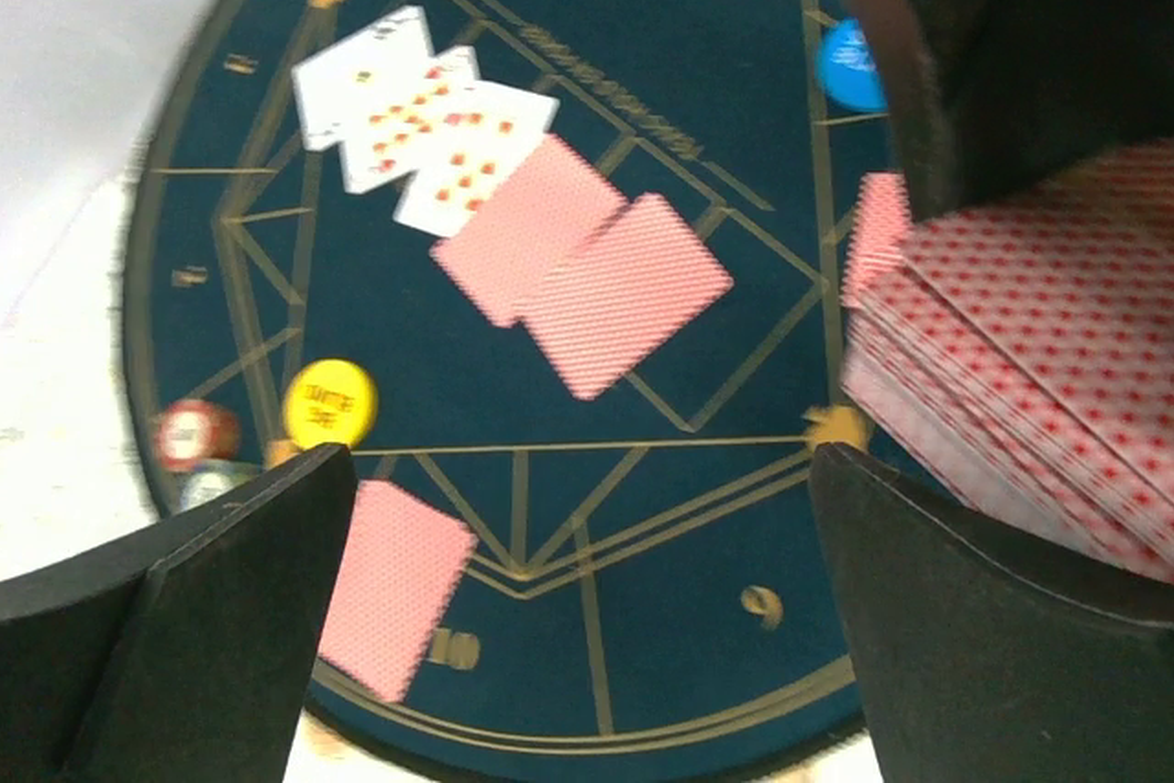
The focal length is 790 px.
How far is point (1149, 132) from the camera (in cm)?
12.1
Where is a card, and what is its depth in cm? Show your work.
Pixel: (343, 76)
Endpoints: (299, 113), (429, 41)
Apparent span = sqrt((429 - 299)^2 + (113 - 41)^2) = 149 px
Actual span ≈ 9.3 cm
Depth = focal length * actual span / apparent span = 790 * 9.3 / 149 = 49.3 cm
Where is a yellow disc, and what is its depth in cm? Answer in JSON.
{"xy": [332, 397], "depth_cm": 41.9}
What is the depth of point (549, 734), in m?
0.343
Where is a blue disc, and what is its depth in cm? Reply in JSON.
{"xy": [844, 66], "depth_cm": 36.1}
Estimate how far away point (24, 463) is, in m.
0.503
